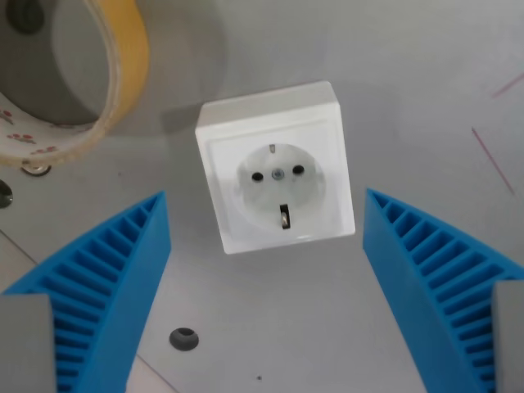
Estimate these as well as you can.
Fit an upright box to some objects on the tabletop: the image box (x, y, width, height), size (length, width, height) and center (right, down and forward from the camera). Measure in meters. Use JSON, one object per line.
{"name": "white power socket", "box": [196, 82, 159, 172], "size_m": [0.062, 0.060, 0.049], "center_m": [0.007, -0.016, 0.233]}

